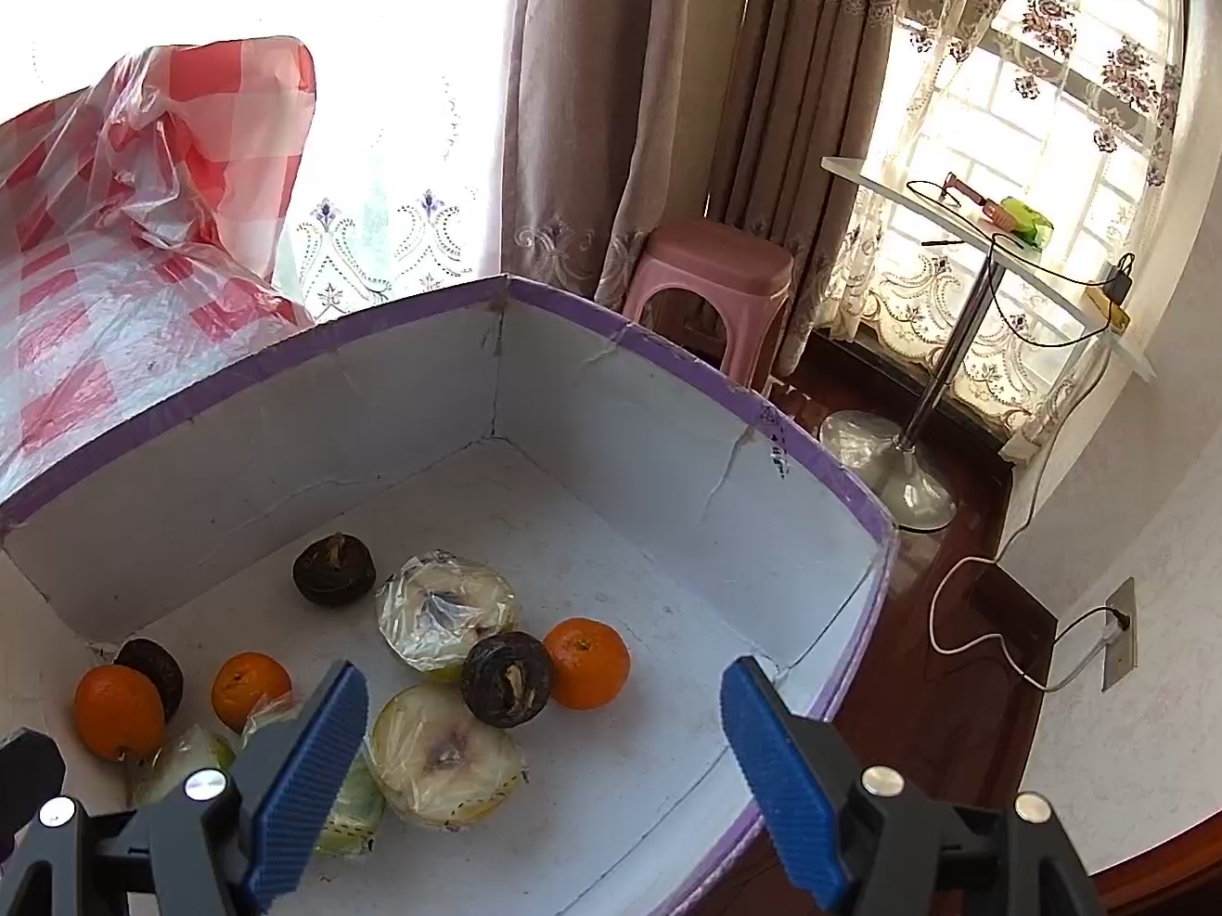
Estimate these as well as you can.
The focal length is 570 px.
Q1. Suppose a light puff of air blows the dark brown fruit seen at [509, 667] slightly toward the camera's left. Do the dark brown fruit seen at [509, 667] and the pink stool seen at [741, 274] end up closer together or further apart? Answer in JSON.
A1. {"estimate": "further apart"}

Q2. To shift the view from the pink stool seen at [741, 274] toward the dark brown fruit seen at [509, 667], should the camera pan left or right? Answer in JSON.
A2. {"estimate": "left"}

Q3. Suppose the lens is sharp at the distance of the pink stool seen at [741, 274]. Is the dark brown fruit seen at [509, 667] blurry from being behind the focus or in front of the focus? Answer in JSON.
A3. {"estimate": "in front of the focus"}

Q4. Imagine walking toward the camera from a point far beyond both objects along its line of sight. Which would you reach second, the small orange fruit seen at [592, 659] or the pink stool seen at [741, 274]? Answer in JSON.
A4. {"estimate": "the small orange fruit"}

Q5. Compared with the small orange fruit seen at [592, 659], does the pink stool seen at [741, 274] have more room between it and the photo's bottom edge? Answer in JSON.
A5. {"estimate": "yes"}

